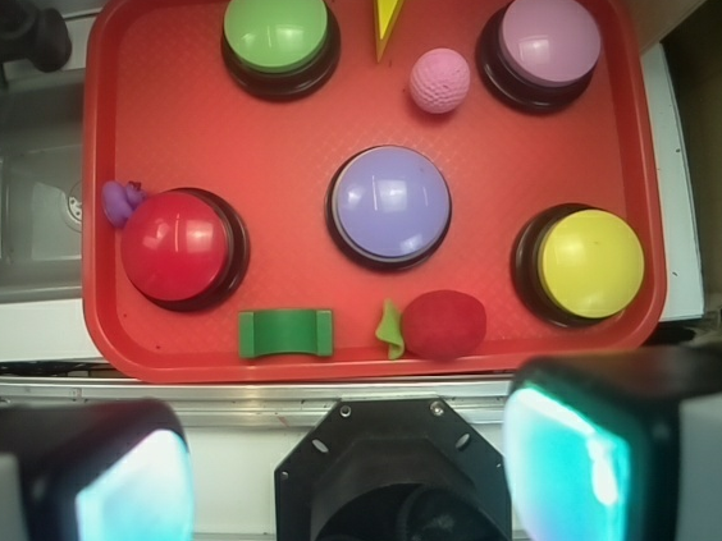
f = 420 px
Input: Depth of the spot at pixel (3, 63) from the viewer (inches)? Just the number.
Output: 11.8
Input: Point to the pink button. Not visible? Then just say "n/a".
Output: (547, 41)
